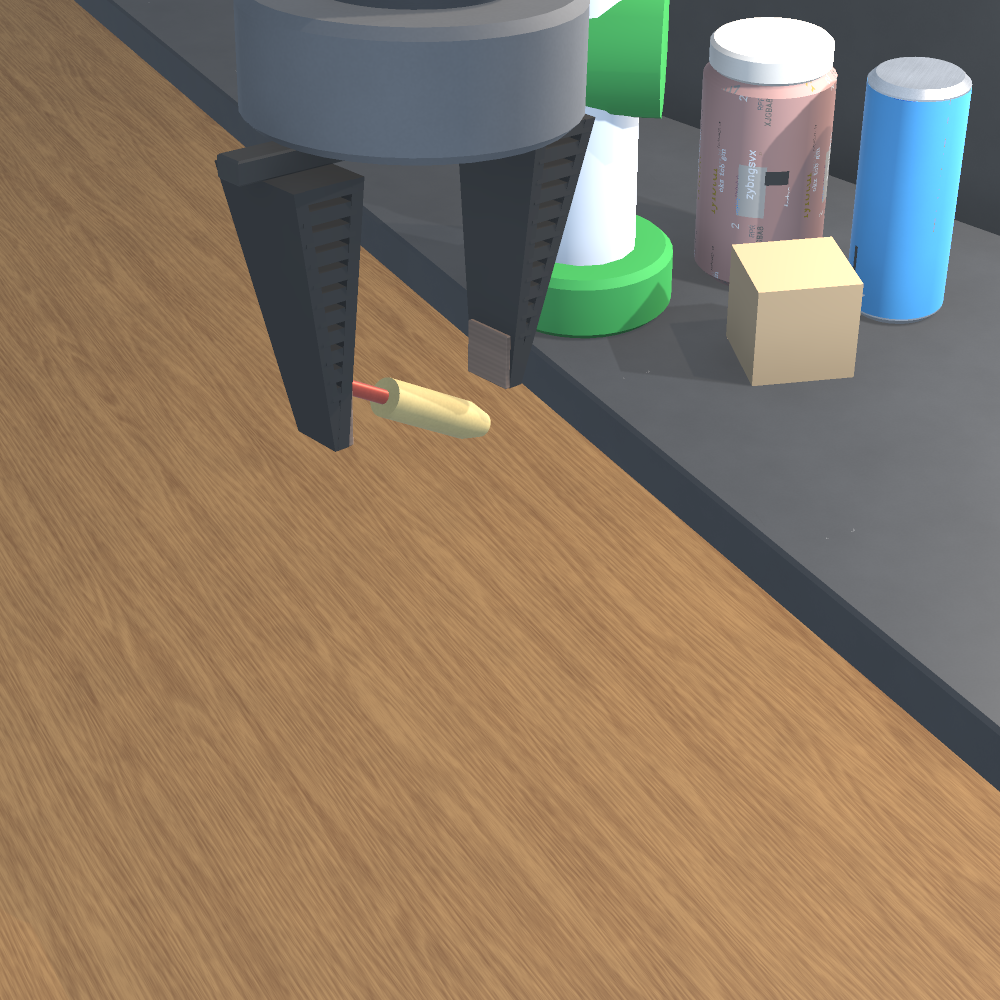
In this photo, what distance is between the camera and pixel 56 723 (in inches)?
66.67

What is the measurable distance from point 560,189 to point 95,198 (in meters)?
2.233

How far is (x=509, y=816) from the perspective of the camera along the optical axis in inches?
62.47

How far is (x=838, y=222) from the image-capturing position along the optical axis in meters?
1.120

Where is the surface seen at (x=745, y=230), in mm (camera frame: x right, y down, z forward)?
(134, -148, 1025)

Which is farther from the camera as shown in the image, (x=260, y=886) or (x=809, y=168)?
(x=260, y=886)

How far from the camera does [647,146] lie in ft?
3.989

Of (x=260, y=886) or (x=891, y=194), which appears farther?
(x=260, y=886)

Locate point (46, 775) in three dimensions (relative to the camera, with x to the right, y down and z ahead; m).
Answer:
(-0.397, 0.241, 1.637)

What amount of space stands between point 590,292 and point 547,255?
1.642 feet

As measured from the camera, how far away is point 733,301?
0.985m

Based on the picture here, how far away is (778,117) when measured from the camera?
98.5 centimetres

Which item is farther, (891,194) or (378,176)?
(378,176)

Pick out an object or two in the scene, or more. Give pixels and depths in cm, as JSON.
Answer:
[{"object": "plug", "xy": [424, 408], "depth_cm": 49.0}, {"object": "cube", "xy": [793, 310], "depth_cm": 94.2}]

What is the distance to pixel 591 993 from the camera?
56.18 inches

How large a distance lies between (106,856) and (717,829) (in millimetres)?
510

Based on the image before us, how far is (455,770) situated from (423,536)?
14.01 inches

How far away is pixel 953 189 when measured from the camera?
3.208 ft
